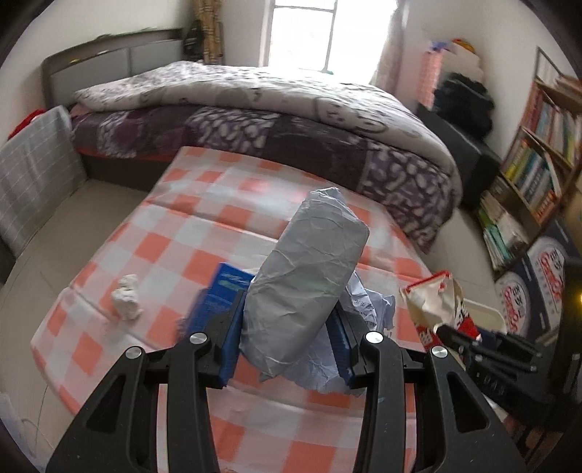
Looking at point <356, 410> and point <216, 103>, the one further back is point <216, 103>.
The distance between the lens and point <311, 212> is 105 mm.
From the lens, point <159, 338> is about 248 mm away.
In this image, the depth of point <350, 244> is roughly 98 mm.
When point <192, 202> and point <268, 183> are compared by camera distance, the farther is point <268, 183>.
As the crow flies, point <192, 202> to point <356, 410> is 451 mm.
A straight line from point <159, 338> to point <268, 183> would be 377 mm long.
